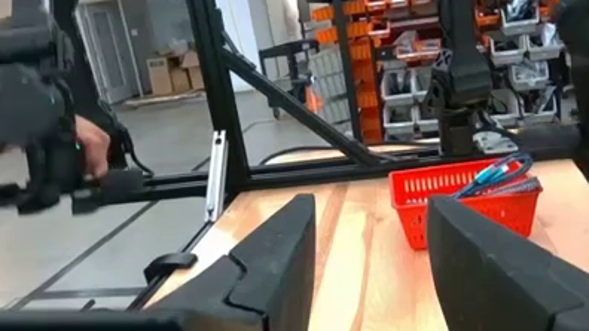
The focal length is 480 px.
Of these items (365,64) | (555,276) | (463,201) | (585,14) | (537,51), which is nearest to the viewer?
(555,276)

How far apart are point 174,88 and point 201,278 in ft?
16.555

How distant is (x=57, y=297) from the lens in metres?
2.190

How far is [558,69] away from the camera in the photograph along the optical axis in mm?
2033

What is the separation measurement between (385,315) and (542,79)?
185.2 cm

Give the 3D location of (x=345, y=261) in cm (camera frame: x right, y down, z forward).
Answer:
(5.5, 10.2, 52.1)

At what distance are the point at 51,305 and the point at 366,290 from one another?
2076 millimetres

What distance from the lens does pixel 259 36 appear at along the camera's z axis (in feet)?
15.717

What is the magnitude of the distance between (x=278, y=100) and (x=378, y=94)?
1905 mm

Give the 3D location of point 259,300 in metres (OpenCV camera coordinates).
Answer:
(-0.004, 0.017, 0.063)

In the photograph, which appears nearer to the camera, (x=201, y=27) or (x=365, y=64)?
(x=201, y=27)

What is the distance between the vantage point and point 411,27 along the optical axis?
2.431 meters

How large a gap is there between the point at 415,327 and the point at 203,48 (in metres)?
0.491

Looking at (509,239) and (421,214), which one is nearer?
(509,239)

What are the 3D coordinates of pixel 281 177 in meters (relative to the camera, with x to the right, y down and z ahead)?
(-0.018, 0.018, 0.773)

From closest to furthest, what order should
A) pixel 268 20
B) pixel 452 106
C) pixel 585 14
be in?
pixel 585 14 → pixel 452 106 → pixel 268 20

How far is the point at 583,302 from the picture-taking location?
2.33 inches

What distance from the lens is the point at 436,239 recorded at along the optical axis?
96 mm

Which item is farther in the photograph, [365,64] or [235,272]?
[365,64]

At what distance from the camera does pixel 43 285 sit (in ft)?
7.634

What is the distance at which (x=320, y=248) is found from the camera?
0.561 m

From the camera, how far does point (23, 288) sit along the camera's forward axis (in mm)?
2326

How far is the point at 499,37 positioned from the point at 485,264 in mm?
2115
